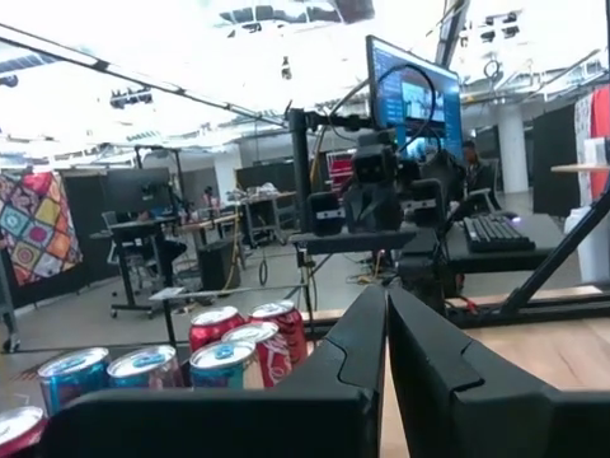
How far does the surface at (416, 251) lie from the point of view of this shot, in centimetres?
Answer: 74.7 centimetres
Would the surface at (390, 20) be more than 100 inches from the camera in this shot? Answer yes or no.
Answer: yes
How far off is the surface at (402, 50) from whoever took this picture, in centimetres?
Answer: 114.7 centimetres
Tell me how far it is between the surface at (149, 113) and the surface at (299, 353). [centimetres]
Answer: 548.9 centimetres
